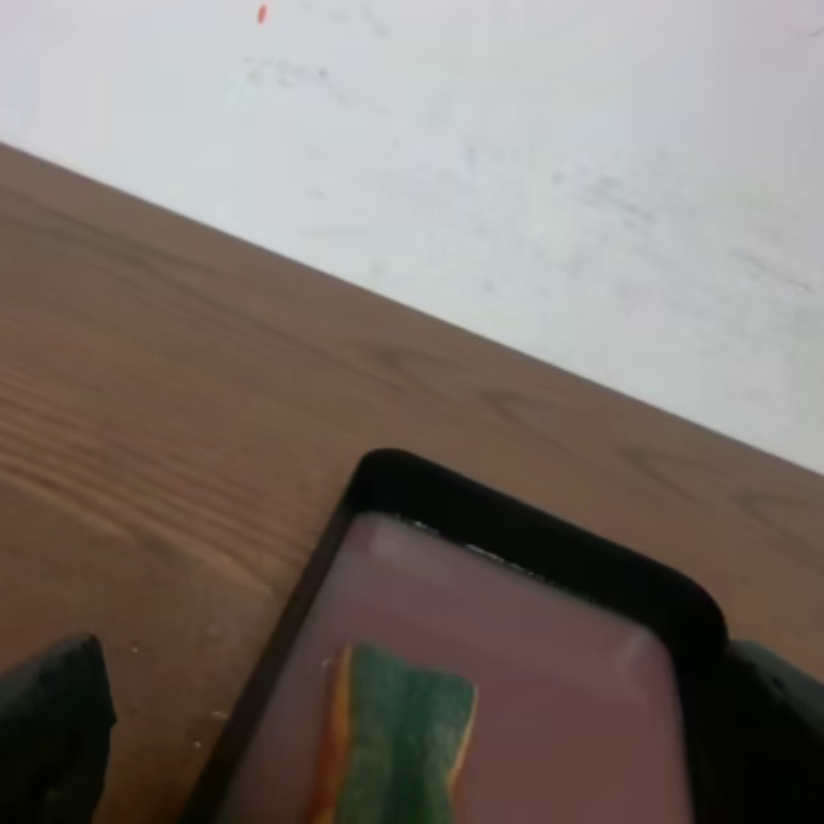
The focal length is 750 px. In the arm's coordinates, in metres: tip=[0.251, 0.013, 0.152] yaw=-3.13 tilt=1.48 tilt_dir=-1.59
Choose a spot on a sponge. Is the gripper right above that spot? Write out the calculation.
Sponge: pixel (406, 722)
Where the gripper would land: below the picture
Offset right in the picture: about 0.050 m
Offset up in the picture: about 0.095 m
Picture right, in the arm's axes = (cos(yaw), sin(yaw)) = (cos(-3.13), sin(-3.13)) = (-1.000, -0.012)
Picture up, in the arm's axes = (-sin(yaw), cos(yaw)) = (0.012, -1.000)
Move = offset right * picture right + offset up * picture up = 0.050 * (-1.000, -0.012) + 0.095 * (0.012, -1.000) = (-0.049, -0.096) m
Target = tip + move = (0.251, 0.013) + (-0.049, -0.096) = (0.202, -0.083) m
Distance to move = sqrt((-0.049)^2 + (-0.096)^2) = 0.108 m
Lined up (within 0.02 m)? 0.108 >= 0.02, so no
